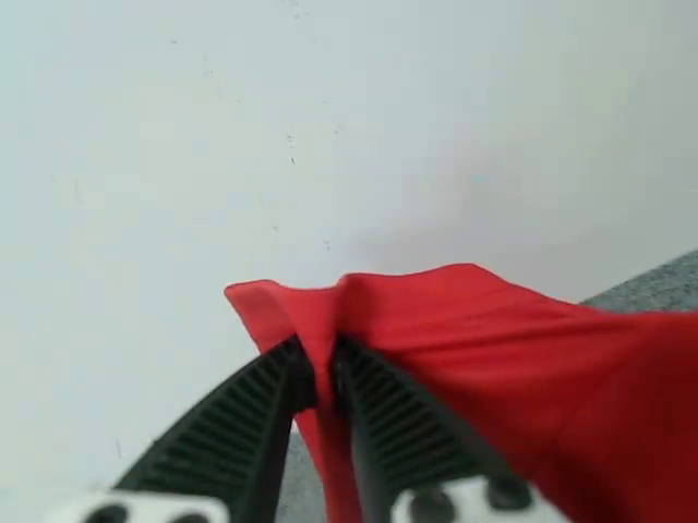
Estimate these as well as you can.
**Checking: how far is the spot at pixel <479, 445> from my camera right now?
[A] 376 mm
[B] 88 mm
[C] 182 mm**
B

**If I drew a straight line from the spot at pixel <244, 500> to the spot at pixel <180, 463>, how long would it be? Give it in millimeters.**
15 mm

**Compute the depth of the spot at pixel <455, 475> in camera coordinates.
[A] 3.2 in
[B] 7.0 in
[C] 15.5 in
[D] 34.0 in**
A

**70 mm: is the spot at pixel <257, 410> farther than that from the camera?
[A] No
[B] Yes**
B

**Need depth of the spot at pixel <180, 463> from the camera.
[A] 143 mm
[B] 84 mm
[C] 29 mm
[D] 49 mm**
B

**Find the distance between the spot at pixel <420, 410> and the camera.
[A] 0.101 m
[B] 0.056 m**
A

